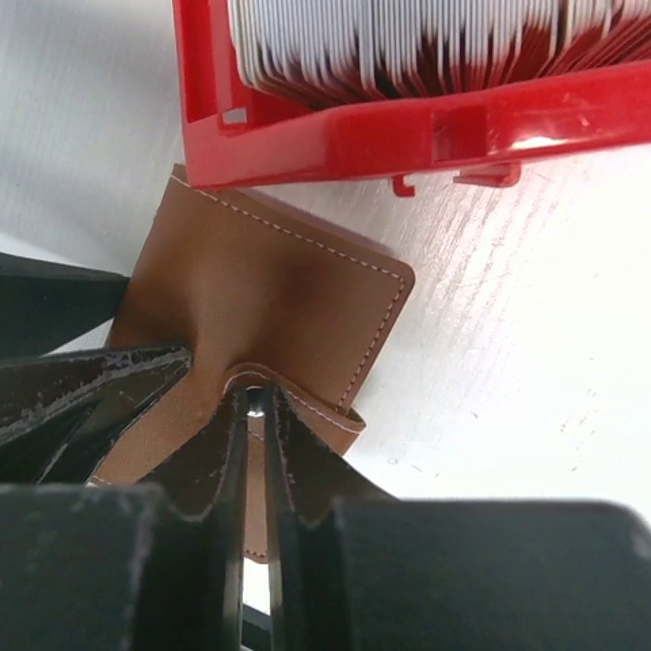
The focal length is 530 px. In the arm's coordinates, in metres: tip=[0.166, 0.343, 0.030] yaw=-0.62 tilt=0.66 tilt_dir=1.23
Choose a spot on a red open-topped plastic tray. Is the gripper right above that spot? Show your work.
Red open-topped plastic tray: pixel (368, 141)
Going straight down, the gripper lands at: (272, 370)
Error right in the image ≈ 0.029 m
Error up in the image ≈ 0.061 m
Image right, in the arm's axes = (cos(yaw), sin(yaw)) = (cos(-0.62), sin(-0.62)) = (0.814, -0.581)
Image up, in the arm's axes = (-sin(yaw), cos(yaw)) = (0.581, 0.814)
Move = error right × image right + error up × image up = 0.029 × (0.814, -0.581) + 0.061 × (0.581, 0.814) = (0.059, 0.033) m
Goal = tip + move = (0.166, 0.343) + (0.059, 0.033) = (0.225, 0.376) m
Length of the move = √(0.059² + 0.033²) = 0.068 m
Lined up (within 0.02 m)? 0.068 ≥ 0.02, so no
